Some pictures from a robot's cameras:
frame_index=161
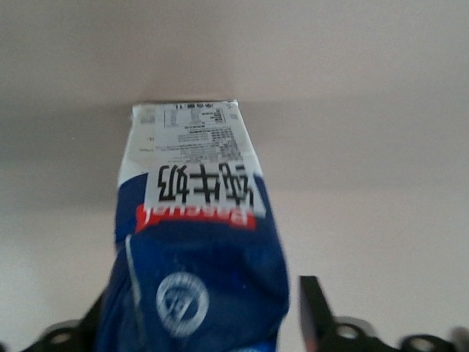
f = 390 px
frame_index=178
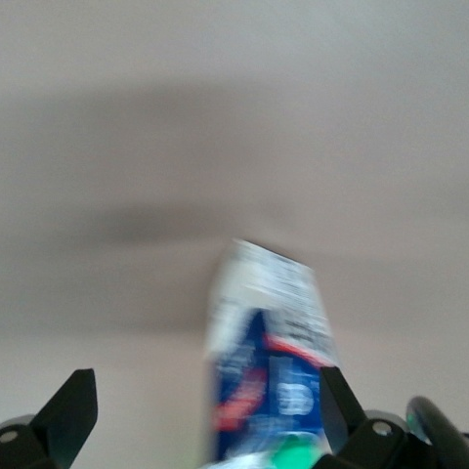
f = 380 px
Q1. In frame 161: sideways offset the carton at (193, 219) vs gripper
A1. 0.6 cm left

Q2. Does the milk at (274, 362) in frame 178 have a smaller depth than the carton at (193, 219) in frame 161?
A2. no

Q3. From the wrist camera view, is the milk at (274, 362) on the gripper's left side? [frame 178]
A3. no

